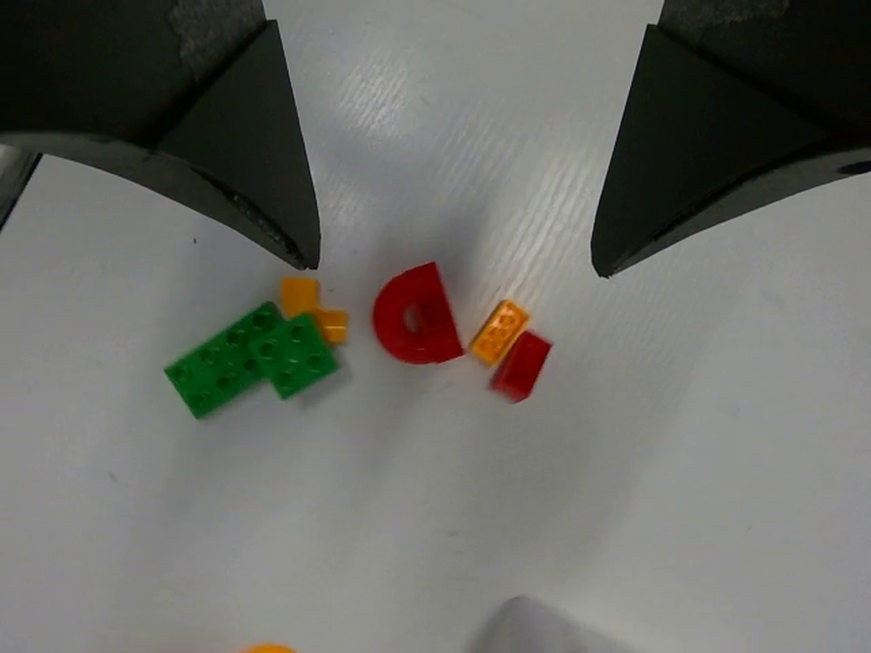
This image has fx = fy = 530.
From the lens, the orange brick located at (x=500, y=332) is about 11 inches away.
